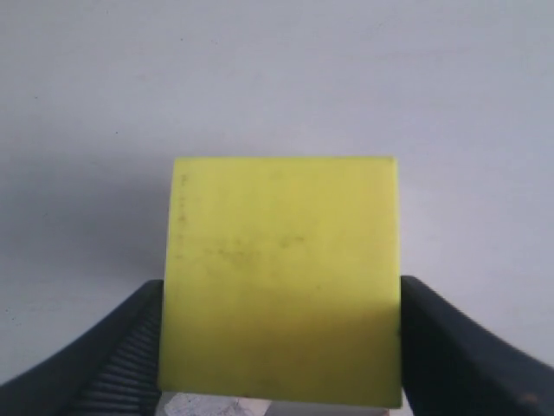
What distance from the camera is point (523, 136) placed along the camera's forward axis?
9.35 inches

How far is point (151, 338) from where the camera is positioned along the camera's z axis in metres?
0.099

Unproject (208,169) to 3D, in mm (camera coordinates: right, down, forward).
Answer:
(-17, -6, 108)

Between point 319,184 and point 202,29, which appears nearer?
point 319,184

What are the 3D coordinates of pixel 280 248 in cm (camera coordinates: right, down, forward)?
(0.1, 1.4, 10.3)

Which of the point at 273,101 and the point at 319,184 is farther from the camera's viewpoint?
the point at 273,101

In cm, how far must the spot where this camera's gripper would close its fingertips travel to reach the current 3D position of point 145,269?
18.7

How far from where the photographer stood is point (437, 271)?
24.1 cm

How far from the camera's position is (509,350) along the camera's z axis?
0.075 meters

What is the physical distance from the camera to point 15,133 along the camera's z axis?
0.318 meters

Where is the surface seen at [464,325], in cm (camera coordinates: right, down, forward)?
(3.7, 2.6, 8.4)

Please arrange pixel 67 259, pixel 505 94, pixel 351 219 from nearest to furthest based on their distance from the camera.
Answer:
pixel 351 219, pixel 505 94, pixel 67 259

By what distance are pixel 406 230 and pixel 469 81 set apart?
9.2 centimetres

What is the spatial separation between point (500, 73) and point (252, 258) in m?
0.210

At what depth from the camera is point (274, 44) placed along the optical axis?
277mm

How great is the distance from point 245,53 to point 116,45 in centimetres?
9.7

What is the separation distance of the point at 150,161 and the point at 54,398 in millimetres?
238

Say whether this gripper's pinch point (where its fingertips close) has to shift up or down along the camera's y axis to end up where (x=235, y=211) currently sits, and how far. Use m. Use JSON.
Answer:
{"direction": "up", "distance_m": 0.029}

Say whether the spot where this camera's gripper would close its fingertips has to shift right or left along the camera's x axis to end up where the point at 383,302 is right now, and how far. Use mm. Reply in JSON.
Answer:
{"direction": "right", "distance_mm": 23}

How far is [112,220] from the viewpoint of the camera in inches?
11.55

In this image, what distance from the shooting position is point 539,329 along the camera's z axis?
227mm

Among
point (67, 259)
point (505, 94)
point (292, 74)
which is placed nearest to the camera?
point (505, 94)

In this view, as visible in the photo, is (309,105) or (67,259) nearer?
(309,105)

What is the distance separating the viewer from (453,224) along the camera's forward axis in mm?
242

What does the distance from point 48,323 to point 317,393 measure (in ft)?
0.953

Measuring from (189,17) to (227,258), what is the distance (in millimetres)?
238

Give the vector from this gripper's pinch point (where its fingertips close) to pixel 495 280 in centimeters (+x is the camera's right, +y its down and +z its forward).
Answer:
(11.8, 1.4, 11.4)
